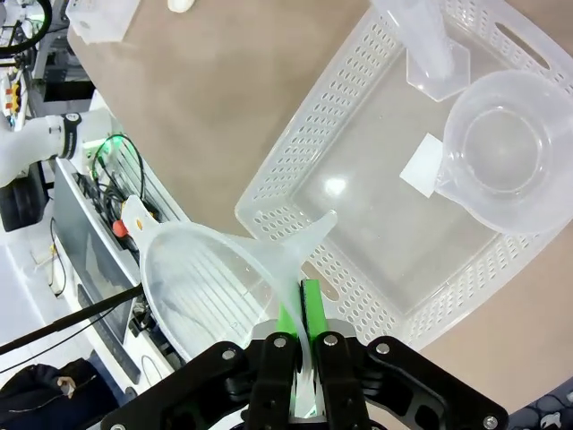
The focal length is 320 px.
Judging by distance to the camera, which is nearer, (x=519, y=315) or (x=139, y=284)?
(x=519, y=315)

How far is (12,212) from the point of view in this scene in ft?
6.228

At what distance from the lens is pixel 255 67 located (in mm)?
357

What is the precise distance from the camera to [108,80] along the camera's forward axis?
1.740 ft

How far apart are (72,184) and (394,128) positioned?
1.004m

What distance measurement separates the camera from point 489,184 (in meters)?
0.257

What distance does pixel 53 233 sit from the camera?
1109 millimetres

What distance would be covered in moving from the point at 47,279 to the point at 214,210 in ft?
3.475

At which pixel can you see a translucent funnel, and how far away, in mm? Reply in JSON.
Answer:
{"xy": [206, 279], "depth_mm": 162}

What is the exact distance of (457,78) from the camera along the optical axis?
9.83 inches

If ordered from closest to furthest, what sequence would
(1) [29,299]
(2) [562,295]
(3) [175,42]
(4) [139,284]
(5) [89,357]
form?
(2) [562,295] < (3) [175,42] < (4) [139,284] < (1) [29,299] < (5) [89,357]

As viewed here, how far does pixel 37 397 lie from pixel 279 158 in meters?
1.495

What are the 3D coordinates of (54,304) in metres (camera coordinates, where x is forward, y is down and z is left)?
(0.951, 0.310, 0.866)

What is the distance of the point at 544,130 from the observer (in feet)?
0.714

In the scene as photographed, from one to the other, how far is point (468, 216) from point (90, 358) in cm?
166.4

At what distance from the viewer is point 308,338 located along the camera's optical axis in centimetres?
11.2

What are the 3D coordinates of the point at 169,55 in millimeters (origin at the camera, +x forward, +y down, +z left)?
(427, -250, 181)

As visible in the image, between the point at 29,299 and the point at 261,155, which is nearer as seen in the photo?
the point at 261,155
